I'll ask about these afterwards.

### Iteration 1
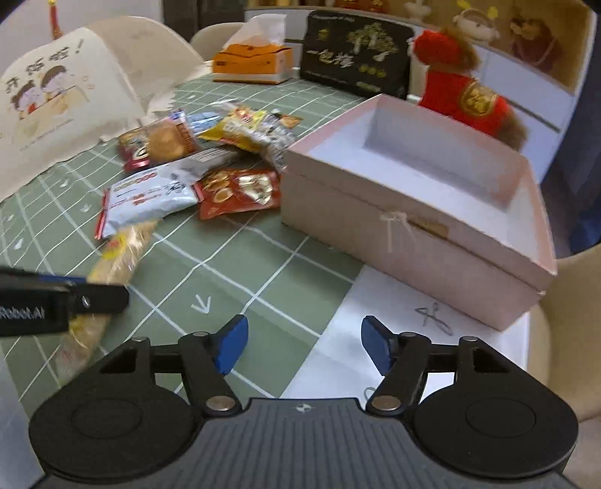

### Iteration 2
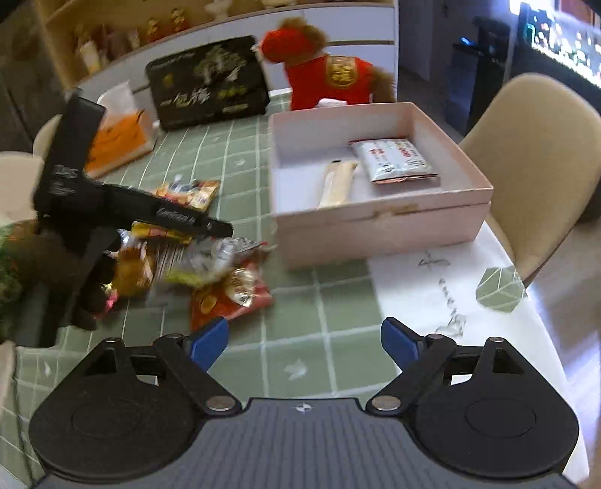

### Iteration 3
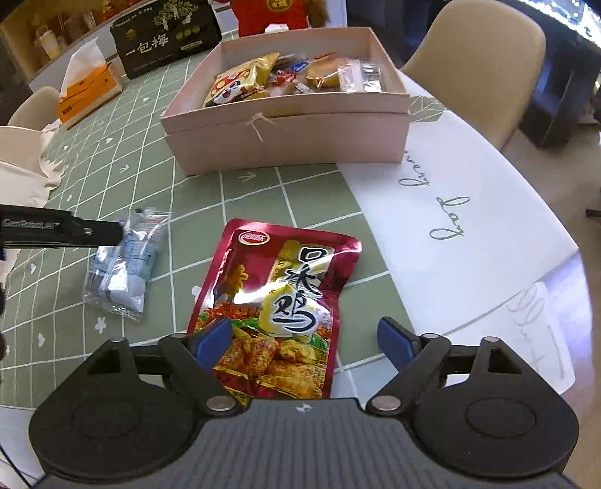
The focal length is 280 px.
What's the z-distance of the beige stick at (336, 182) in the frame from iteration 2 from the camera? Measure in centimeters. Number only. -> 30.3
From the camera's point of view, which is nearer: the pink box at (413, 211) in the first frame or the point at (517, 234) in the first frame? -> pink box at (413, 211) in the first frame
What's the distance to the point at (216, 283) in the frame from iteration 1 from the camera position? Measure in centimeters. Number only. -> 18.2
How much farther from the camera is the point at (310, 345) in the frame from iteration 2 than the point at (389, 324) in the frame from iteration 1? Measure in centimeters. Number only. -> 3.9
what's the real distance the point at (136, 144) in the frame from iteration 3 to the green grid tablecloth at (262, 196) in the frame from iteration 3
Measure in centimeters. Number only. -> 22.3
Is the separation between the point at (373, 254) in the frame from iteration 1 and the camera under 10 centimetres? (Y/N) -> N
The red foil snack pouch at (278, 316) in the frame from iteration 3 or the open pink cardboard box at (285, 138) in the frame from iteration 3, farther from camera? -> open pink cardboard box
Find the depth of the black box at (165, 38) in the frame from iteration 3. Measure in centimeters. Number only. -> 41.0
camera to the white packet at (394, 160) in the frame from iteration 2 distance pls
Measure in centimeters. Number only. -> 31.1
